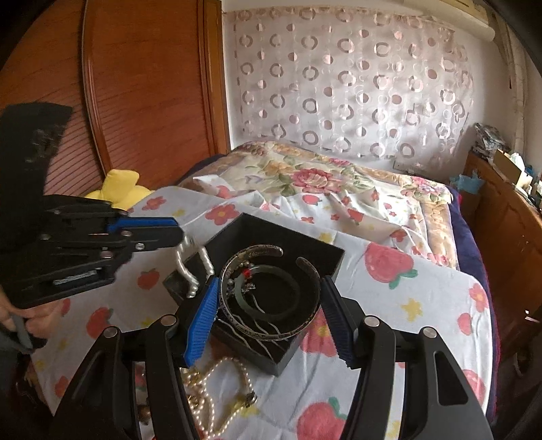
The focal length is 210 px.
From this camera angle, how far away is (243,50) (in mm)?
1488

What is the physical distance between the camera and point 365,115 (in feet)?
4.93

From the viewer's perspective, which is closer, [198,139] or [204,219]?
[204,219]

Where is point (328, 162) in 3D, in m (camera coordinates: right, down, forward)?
(0.348, -0.391, 1.173)

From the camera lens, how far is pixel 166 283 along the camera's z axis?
0.17 meters

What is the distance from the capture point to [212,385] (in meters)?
0.15

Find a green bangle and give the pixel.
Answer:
[271, 315]

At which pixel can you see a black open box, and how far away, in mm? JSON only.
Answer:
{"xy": [325, 261], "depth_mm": 205}

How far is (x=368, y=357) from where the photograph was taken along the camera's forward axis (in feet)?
0.18

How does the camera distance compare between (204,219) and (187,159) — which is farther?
(187,159)

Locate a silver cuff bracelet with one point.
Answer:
[264,335]

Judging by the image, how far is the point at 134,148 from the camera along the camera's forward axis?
741mm

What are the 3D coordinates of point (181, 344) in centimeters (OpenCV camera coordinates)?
(-3.3, 4.4, 6.5)

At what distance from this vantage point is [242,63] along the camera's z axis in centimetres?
158.9

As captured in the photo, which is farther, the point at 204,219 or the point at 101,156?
the point at 101,156

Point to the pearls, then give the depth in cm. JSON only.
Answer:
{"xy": [185, 267], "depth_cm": 18.9}

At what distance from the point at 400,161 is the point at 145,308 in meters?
2.07

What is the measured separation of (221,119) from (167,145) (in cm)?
126.5

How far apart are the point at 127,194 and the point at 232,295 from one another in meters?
0.61

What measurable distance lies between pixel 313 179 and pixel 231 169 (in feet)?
1.38

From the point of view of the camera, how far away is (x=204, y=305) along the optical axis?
8.9 centimetres
